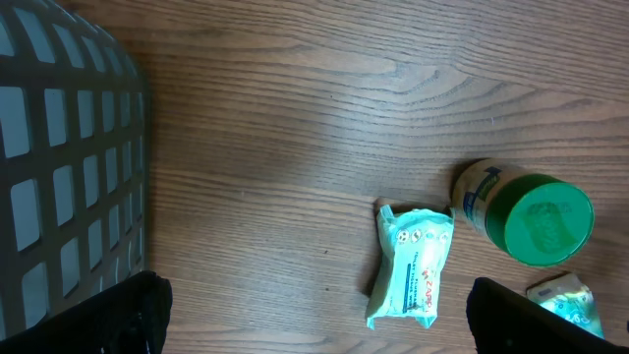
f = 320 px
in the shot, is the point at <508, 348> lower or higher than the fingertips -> The point at <508, 348> is lower in the shot.
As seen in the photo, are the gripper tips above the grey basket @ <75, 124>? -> No.
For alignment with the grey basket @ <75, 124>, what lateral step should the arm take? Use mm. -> About 110 mm left.
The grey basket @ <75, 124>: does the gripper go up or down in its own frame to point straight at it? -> It's up in the gripper's frame.
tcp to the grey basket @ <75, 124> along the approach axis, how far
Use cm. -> Around 7.1 cm to go.
